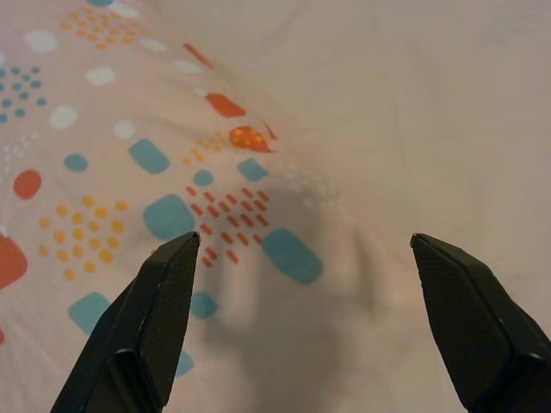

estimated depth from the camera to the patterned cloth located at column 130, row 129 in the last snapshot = 8.0 in
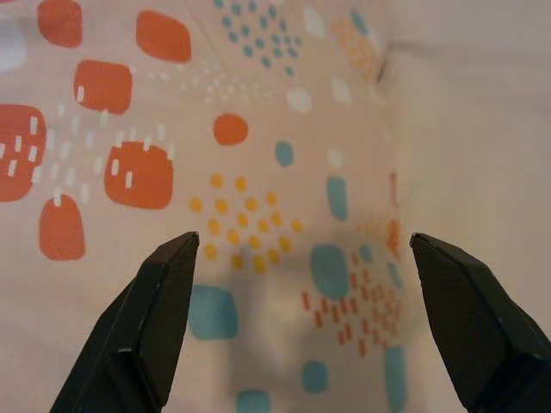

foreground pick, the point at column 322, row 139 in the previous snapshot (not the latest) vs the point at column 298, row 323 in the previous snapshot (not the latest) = the point at column 298, row 323 in the previous snapshot (not the latest)
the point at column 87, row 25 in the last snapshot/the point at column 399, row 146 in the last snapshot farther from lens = the point at column 399, row 146 in the last snapshot
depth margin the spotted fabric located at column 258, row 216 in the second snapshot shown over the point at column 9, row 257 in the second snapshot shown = 1.9 in
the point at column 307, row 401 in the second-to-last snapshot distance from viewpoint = 7.1 in
